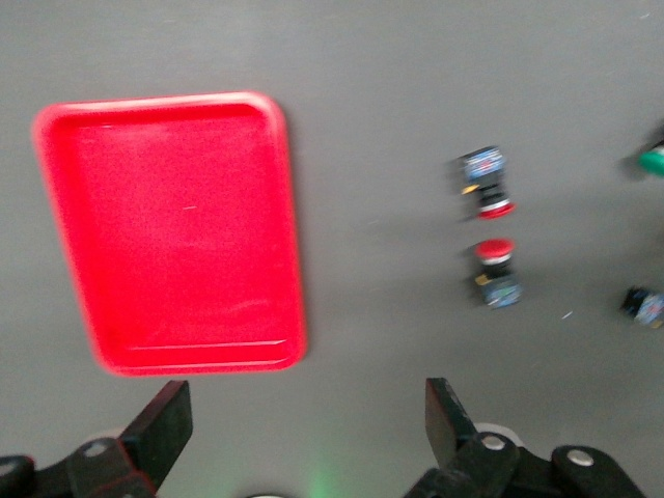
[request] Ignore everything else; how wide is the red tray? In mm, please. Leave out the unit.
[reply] 269
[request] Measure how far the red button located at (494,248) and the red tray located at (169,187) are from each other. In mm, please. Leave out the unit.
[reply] 385
